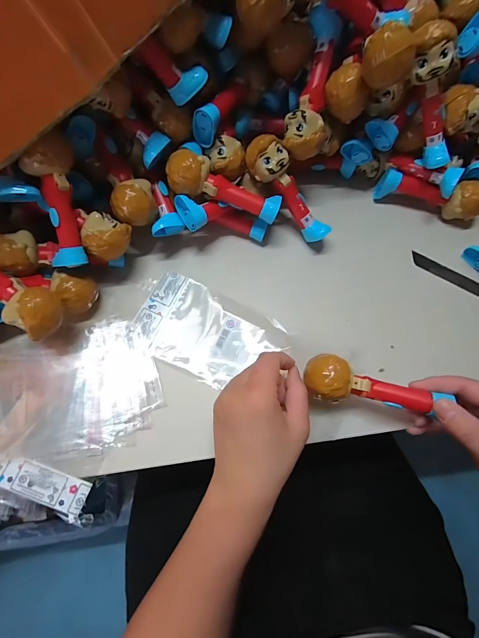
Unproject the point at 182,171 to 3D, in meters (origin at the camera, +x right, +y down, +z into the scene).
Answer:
(-0.057, -0.146, 0.313)

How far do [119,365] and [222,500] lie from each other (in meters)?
0.162

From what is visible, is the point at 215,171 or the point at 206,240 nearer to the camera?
the point at 215,171

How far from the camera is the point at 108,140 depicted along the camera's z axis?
31.3cm

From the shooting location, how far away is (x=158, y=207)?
338 millimetres

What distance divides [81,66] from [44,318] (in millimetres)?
197

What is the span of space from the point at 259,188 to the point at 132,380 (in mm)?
251

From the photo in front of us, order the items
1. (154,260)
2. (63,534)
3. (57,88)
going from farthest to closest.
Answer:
(63,534) > (154,260) > (57,88)

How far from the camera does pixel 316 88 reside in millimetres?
320

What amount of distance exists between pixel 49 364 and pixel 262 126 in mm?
353

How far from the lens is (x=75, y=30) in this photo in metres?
0.211

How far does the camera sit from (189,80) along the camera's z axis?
0.285 meters

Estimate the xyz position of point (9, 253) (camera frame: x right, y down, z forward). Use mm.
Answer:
(-213, -61, 292)

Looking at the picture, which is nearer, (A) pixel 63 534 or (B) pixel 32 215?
(B) pixel 32 215

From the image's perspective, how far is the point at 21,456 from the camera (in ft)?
0.966

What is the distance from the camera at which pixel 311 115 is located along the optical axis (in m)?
0.311

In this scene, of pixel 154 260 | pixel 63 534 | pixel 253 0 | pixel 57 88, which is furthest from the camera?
pixel 63 534

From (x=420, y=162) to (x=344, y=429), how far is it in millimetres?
316

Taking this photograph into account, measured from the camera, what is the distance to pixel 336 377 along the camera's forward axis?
27.7 centimetres

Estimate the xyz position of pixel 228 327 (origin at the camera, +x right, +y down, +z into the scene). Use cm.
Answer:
(-1.2, 1.0, 34.6)

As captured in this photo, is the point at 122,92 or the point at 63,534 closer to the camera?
the point at 122,92

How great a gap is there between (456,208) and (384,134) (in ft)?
0.417

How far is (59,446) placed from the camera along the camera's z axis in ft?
0.982
